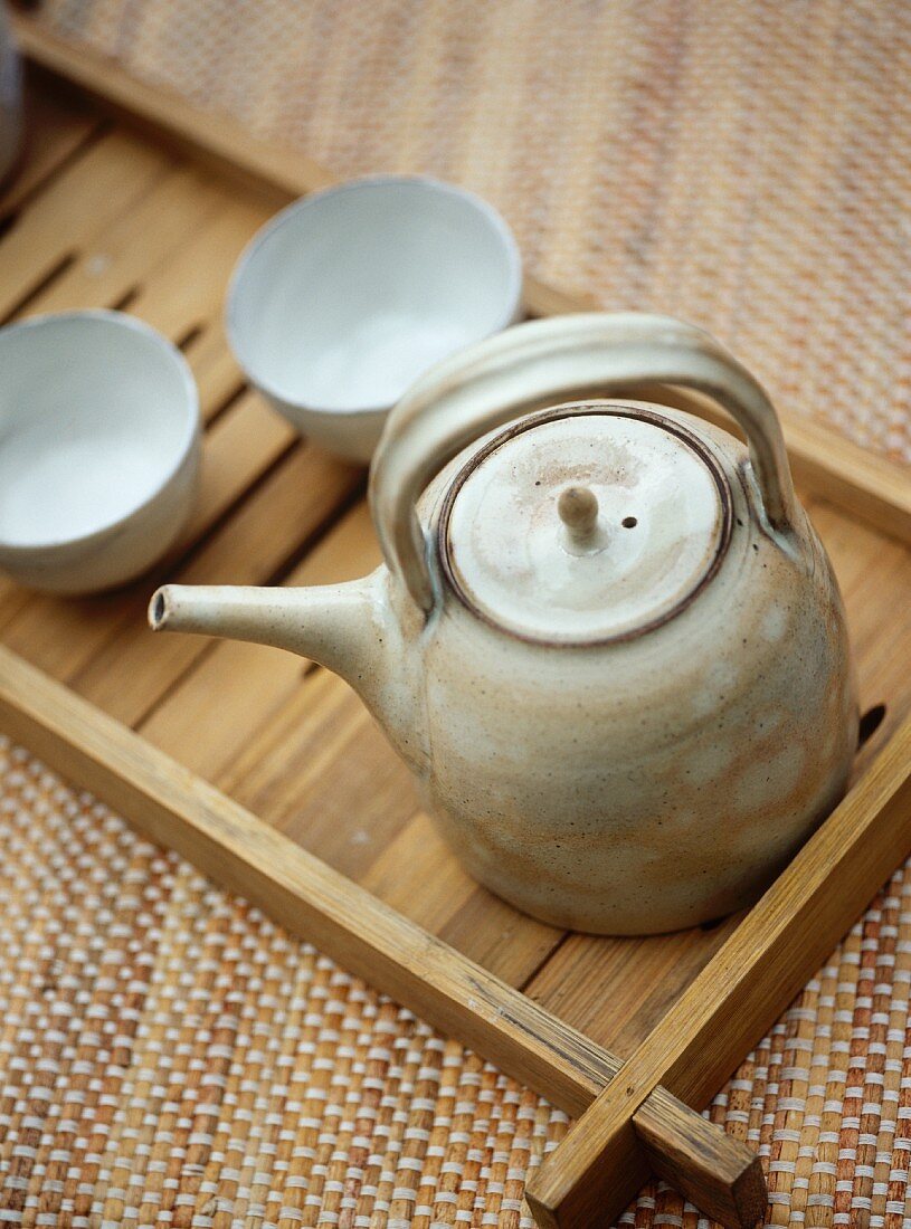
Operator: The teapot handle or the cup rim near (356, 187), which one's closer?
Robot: teapot handle
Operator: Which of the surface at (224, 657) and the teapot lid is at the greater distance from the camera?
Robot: surface at (224, 657)
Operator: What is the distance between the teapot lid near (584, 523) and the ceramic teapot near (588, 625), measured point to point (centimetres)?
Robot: 2.3
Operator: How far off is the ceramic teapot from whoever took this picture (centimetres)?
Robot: 47.7
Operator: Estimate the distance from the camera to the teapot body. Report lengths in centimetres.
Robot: 47.9
